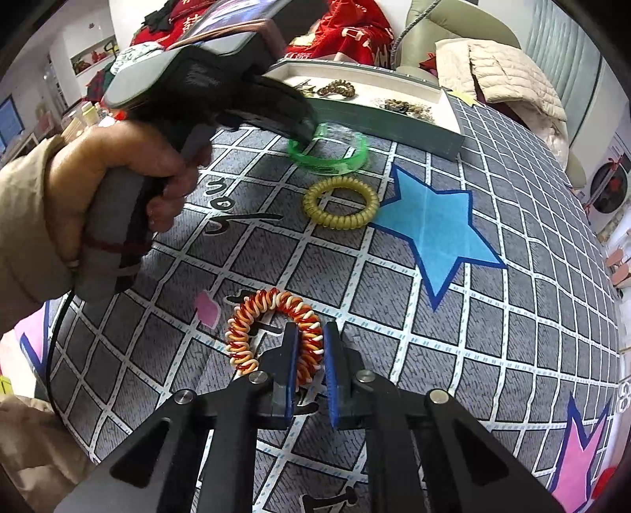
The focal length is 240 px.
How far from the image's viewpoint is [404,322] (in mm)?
132

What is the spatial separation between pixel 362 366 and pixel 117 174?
0.14 metres

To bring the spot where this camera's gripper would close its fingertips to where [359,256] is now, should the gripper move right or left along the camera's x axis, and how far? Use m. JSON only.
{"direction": "right", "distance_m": 0.032}

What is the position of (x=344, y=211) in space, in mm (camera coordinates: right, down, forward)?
(27, -42, 173)

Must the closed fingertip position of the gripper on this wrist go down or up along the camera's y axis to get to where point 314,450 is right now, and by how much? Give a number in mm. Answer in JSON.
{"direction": "down", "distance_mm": 57}

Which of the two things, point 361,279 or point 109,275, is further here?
point 361,279

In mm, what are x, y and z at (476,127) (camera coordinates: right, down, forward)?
(280, -237, 278)

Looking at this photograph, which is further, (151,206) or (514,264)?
(514,264)

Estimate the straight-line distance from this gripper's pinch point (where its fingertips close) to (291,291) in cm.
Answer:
3.0

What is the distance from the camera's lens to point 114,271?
99 millimetres

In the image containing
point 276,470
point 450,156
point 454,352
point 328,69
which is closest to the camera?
point 276,470

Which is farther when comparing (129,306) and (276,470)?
(129,306)

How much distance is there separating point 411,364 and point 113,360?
19.0cm

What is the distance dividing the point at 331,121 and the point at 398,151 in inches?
3.16

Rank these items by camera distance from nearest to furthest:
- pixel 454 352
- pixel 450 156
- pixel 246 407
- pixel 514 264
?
1. pixel 246 407
2. pixel 454 352
3. pixel 514 264
4. pixel 450 156

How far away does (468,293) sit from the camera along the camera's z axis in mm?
139

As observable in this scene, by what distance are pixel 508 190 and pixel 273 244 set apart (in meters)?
0.26

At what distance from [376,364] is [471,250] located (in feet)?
0.38

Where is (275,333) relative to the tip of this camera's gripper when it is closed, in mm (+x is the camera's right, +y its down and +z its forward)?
(-20, -1, 1)

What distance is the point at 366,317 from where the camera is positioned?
0.439 ft

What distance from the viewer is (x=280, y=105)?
0.315ft

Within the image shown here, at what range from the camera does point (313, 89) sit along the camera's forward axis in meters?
0.30

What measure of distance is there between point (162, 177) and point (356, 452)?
17.4 cm

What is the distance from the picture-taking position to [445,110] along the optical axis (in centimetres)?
26.4

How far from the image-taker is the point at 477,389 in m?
0.11

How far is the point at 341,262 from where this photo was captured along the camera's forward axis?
0.15 meters

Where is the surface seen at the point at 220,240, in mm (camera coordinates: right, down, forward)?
(-62, -20, 162)
